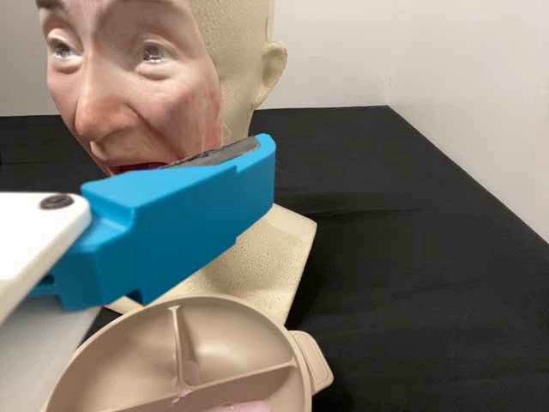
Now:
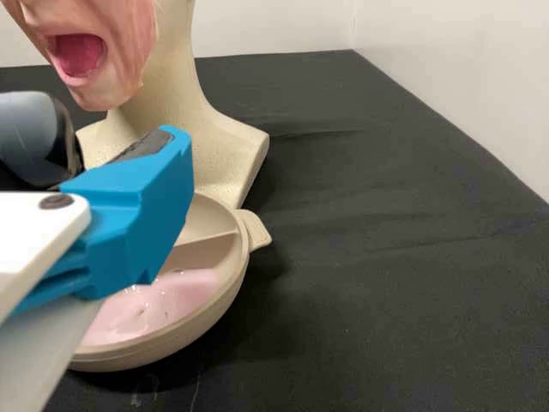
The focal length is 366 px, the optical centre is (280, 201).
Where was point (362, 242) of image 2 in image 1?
[429, 367]
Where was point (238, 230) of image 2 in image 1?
[295, 363]
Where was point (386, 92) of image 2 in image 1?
[430, 160]
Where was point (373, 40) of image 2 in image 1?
[412, 101]
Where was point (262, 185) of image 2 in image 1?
[309, 278]
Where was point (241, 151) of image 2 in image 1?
[292, 251]
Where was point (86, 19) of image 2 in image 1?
[154, 149]
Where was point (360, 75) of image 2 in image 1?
[400, 137]
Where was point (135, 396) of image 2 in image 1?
out of view
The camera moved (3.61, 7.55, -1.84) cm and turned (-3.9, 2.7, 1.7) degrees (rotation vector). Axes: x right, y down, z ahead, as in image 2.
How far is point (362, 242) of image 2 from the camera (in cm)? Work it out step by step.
Match in image 1: (429, 367)
Lens distortion: small
Corrected for the turn = (429, 367) rotated by (3.9, -2.7, -1.7) degrees = (410, 331)
Parallax in y = 331 - 242 = 89 px
Pixels from centre = 331 - 201 = 130 px
Depth = (focal length * move down - pixels from centre * move ahead) / parallax = (366 * 7.55 - 130 * (-1.84)) / 89 = (2763.3 - (-239.2)) / 89 = 3002.5 / 89 = 33.7 cm
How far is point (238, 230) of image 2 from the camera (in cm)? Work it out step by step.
Match in image 1: (295, 363)
Lens distortion: small
Corrected for the turn = (295, 363) rotated by (3.9, -2.7, -1.7) degrees = (282, 334)
Parallax in y = 334 - 230 = 104 px
Pixels from centre = 334 - 201 = 133 px
Depth = (focal length * move down - pixels from centre * move ahead) / parallax = (366 * 7.55 - 133 * (-1.84)) / 104 = (2763.3 - (-244.72)) / 104 = 3008.02 / 104 = 28.9 cm
